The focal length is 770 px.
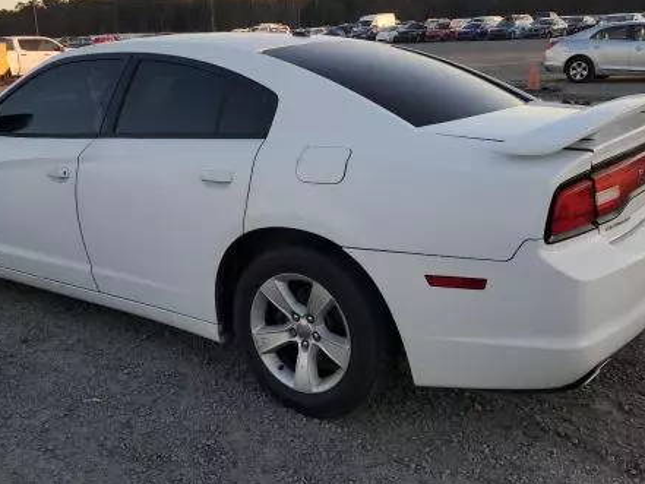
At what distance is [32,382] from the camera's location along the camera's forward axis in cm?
354

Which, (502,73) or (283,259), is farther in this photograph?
(502,73)

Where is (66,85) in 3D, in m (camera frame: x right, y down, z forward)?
(-1.34, -0.82, 3.97)

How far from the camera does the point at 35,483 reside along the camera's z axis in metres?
2.76

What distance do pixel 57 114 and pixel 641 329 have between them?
2.92 metres

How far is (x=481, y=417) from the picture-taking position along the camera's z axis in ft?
10.4

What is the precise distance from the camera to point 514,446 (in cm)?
295

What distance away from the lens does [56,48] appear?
73.6 ft

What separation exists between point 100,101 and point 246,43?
803 millimetres

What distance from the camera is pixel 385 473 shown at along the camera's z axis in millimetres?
2810

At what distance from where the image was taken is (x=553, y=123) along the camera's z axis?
2.79 meters

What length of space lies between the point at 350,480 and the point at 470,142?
1271mm

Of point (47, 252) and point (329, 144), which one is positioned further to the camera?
point (47, 252)

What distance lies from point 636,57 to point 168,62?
49.6 ft

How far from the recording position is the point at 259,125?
3.16 meters

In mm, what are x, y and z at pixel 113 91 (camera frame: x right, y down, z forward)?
(-1024, -738, 3716)

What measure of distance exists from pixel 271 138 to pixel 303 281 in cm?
59

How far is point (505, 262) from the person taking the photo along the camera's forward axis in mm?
2585

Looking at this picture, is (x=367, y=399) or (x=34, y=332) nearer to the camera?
(x=367, y=399)

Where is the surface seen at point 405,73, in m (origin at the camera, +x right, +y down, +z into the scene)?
(0.37, -0.76, 3.50)

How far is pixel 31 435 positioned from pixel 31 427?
6 cm

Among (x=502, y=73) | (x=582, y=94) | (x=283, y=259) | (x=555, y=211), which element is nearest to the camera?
(x=555, y=211)

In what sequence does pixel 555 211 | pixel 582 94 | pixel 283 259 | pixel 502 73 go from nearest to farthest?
pixel 555 211 < pixel 283 259 < pixel 582 94 < pixel 502 73
